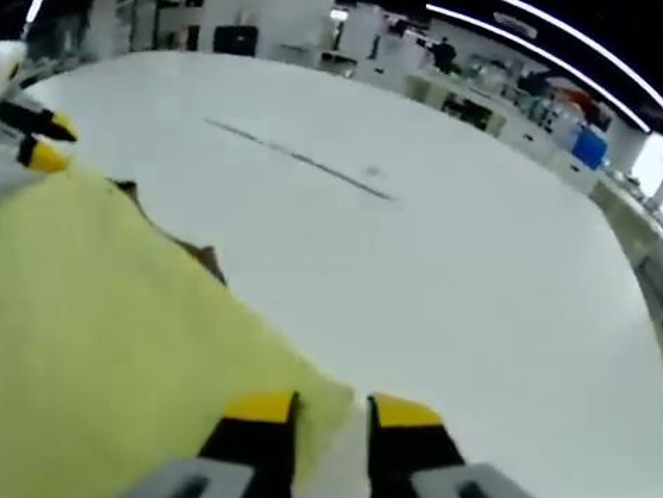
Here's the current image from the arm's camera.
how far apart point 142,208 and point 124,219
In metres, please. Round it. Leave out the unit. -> 0.02
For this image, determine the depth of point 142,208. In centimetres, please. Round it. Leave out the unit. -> 19
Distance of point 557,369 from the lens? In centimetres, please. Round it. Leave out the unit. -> 16
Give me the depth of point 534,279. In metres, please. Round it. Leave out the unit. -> 0.23
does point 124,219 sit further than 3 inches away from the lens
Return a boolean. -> True
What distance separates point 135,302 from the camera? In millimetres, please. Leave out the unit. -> 132
